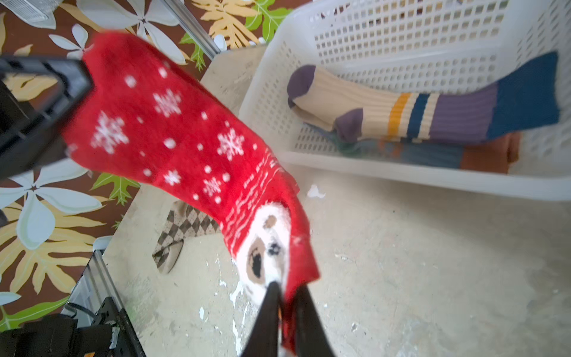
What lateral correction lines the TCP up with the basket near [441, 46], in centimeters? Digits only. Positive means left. -22.3
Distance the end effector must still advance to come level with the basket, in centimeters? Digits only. 27.5
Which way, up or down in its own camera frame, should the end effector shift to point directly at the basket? up
